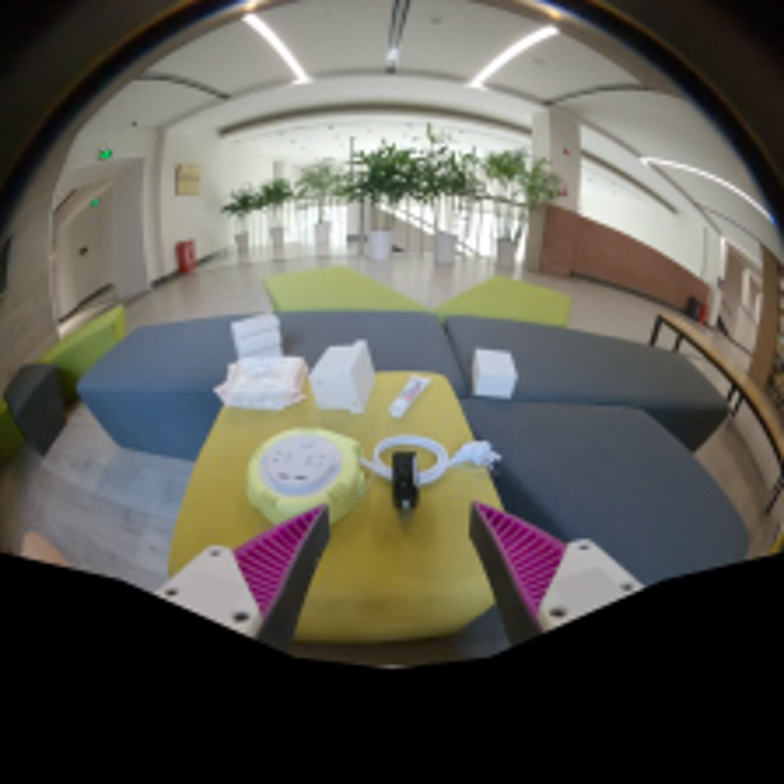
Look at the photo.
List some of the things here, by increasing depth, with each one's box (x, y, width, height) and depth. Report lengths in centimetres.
1. white cable: [360, 434, 140, 52]; 39.5 cm
2. white box: [308, 340, 66, 73]; 45.0 cm
3. white tissue pack: [214, 357, 94, 53]; 48.3 cm
4. white tube: [388, 374, 42, 42]; 53.2 cm
5. white box: [472, 350, 46, 49]; 59.8 cm
6. dark blue ottoman: [77, 312, 389, 150]; 63.8 cm
7. white tissue pack: [231, 315, 53, 45]; 64.3 cm
8. dark blue ottoman: [444, 318, 284, 134]; 73.4 cm
9. green ottoman: [262, 266, 165, 46]; 125.6 cm
10. green ottoman: [434, 276, 136, 50]; 126.5 cm
11. potted plant: [483, 150, 42, 116]; 318.3 cm
12. potted plant: [343, 140, 73, 119]; 319.2 cm
13. potted plant: [416, 126, 67, 136]; 327.2 cm
14. red fire extinguisher: [175, 242, 21, 31]; 385.5 cm
15. potted plant: [220, 186, 36, 66]; 481.3 cm
16. potted plant: [256, 178, 38, 70]; 483.2 cm
17. potted plant: [298, 158, 45, 87]; 484.9 cm

